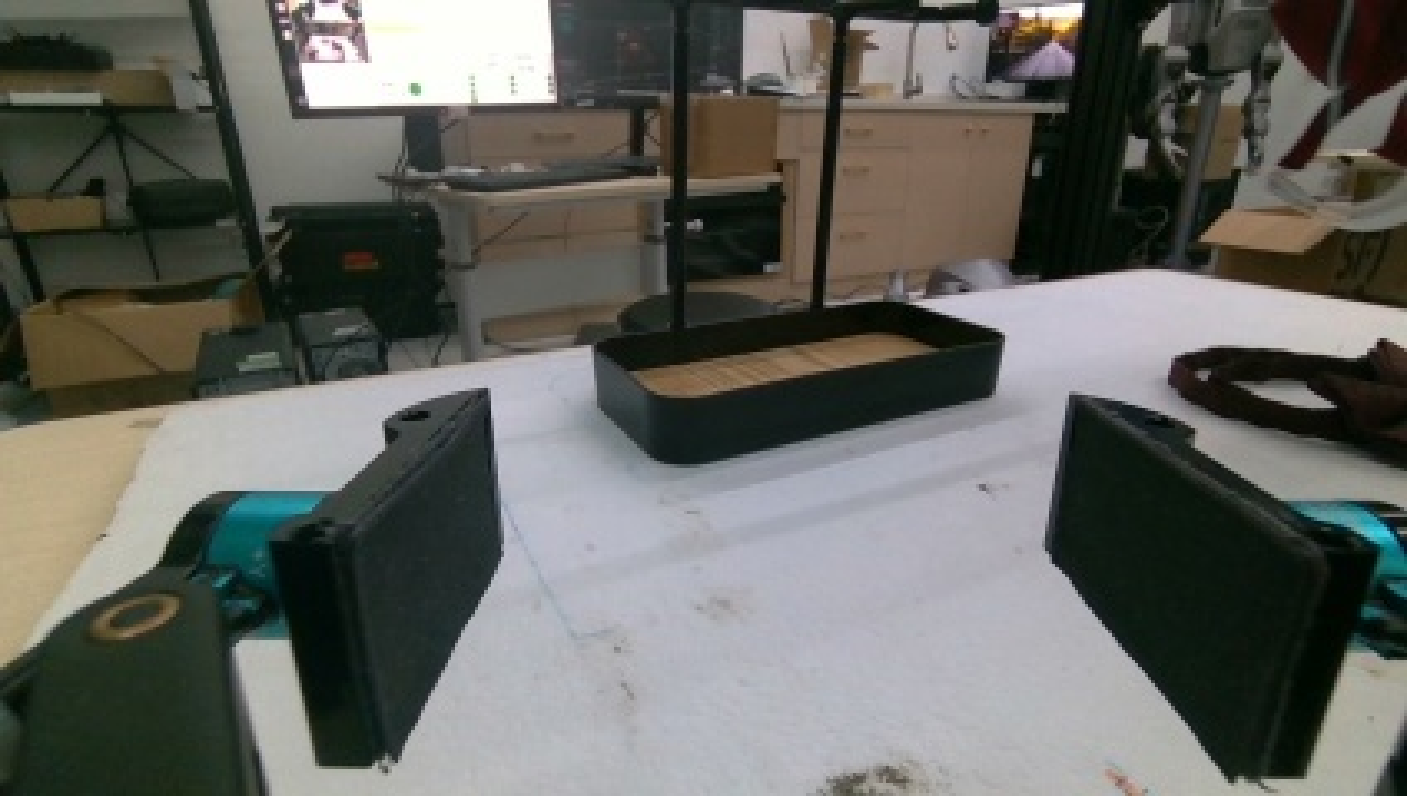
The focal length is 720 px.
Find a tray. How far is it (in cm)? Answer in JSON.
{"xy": [784, 386], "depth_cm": 30.7}
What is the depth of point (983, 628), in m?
0.204
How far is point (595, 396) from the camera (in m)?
0.374
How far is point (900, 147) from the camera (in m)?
3.049
